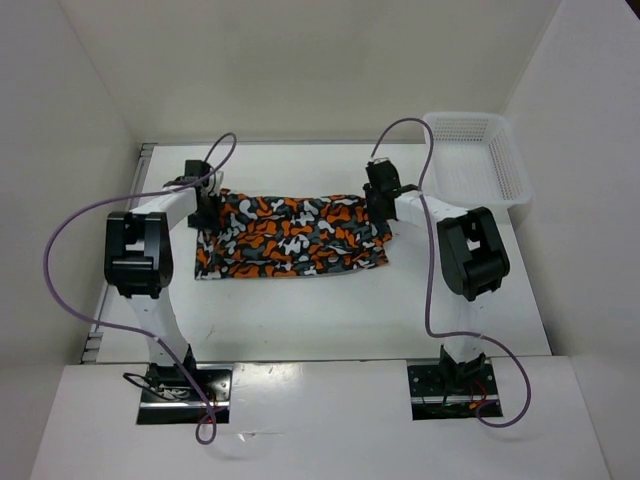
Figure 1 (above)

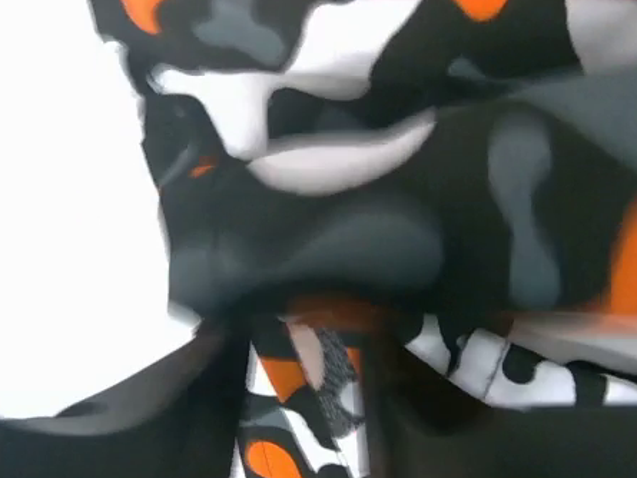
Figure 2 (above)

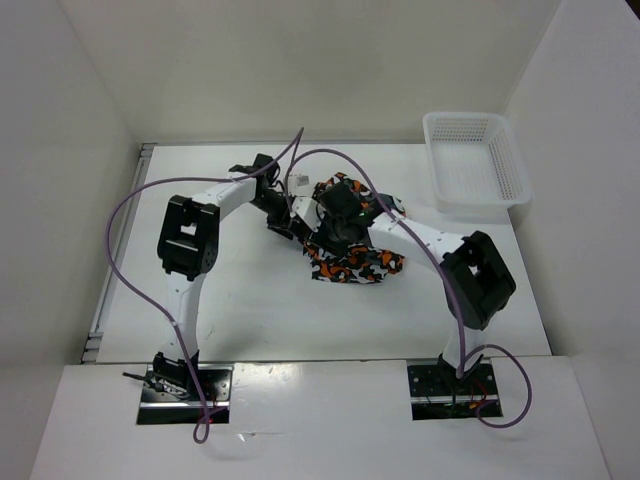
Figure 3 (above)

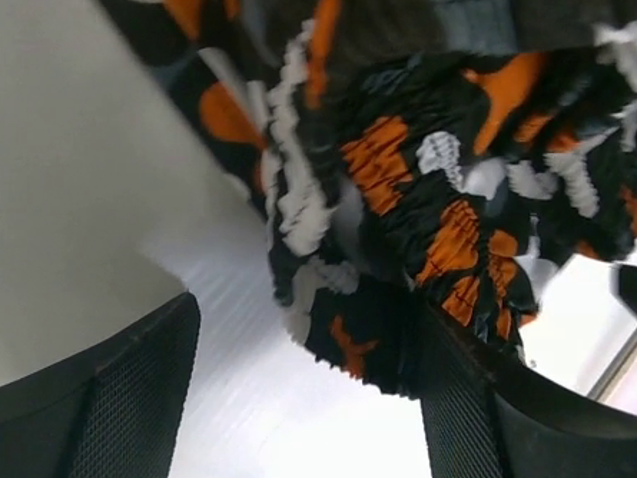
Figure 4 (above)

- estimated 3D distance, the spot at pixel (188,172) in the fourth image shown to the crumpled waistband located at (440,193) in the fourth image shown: 6 centimetres
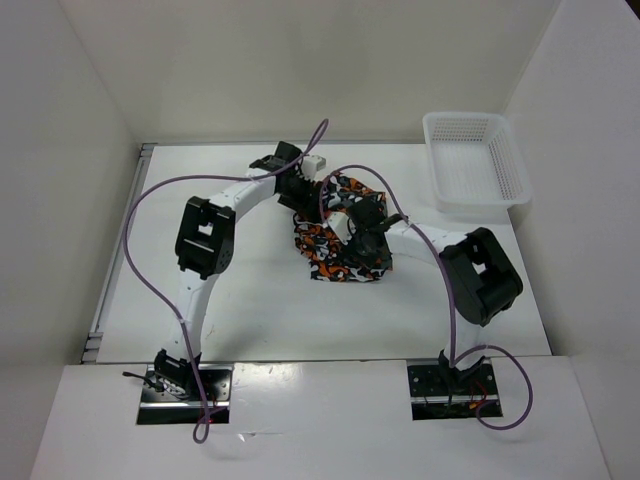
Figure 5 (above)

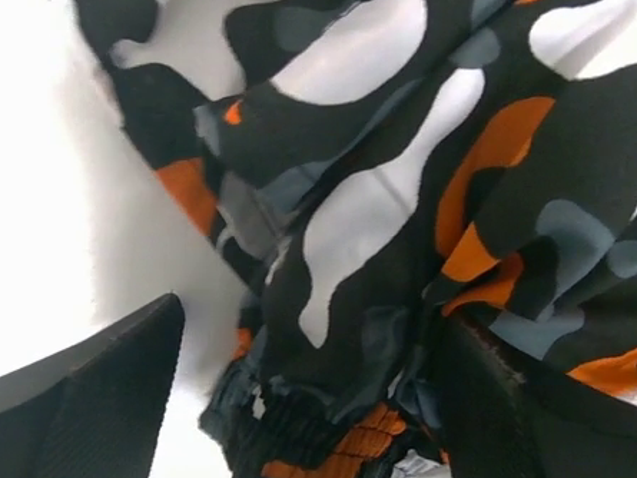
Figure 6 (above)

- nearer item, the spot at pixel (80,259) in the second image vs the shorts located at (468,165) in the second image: the shorts located at (468,165) in the second image
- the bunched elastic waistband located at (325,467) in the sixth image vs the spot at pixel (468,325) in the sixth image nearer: the spot at pixel (468,325) in the sixth image
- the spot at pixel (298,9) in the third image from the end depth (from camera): 9 centimetres
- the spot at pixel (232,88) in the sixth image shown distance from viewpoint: 13 centimetres
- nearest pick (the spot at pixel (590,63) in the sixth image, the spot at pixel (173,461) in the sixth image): the spot at pixel (590,63) in the sixth image
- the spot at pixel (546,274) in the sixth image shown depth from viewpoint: 10 centimetres
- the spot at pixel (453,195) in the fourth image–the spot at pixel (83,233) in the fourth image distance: 9 centimetres
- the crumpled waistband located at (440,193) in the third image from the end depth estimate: 14 centimetres
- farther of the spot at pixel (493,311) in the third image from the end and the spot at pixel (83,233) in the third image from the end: the spot at pixel (493,311) in the third image from the end
